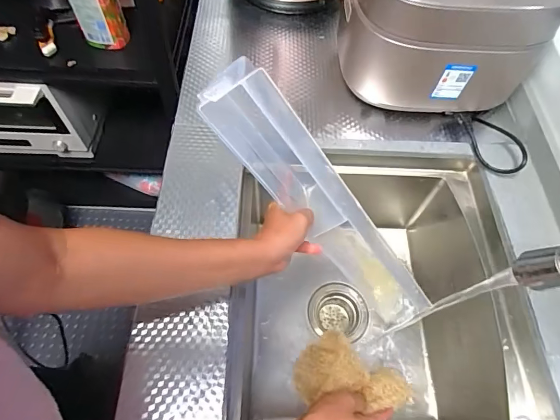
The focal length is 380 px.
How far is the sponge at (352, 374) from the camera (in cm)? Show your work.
Endpoints: (306, 346), (399, 408)
Actual size ≈ 13.9 cm
Apparent size = √((399 - 306)² + (408 - 346)²) = 112 px
Distance from the camera = focal length × actual size / apparent size = 380 × 13.9 / 112 = 47.2 cm
